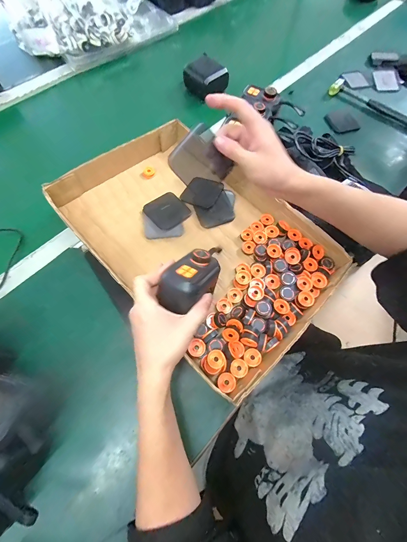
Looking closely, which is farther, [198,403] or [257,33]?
[257,33]

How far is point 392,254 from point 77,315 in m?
0.504

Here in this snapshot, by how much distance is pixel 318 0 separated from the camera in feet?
3.659

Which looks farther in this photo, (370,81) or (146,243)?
(370,81)

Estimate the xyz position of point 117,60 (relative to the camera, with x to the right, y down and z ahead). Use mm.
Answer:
(-245, -603, 685)

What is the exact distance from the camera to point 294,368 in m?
0.449

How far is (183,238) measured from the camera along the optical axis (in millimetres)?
459

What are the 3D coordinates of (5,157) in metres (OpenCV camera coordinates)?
(-0.591, -0.340, 0.713)

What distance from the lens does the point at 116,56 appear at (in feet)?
2.221

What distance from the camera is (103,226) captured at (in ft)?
1.472

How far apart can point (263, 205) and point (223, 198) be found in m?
0.083

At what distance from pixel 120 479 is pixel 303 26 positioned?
1.818m

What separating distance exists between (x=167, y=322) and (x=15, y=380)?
215mm

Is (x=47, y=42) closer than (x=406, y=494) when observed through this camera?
No

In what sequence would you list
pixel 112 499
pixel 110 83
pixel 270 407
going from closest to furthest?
pixel 112 499 → pixel 270 407 → pixel 110 83

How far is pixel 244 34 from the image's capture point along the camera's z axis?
1.106 m

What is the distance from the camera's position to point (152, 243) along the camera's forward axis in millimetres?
442

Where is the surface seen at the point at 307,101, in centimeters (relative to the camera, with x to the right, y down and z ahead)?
(26.8, -43.9, 62.0)

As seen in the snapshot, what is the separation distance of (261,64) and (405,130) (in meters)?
0.975

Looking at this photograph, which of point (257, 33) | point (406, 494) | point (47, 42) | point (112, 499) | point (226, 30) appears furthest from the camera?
point (257, 33)

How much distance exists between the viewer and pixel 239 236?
46.2cm

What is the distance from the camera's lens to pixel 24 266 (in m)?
0.423

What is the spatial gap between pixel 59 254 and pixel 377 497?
0.517m
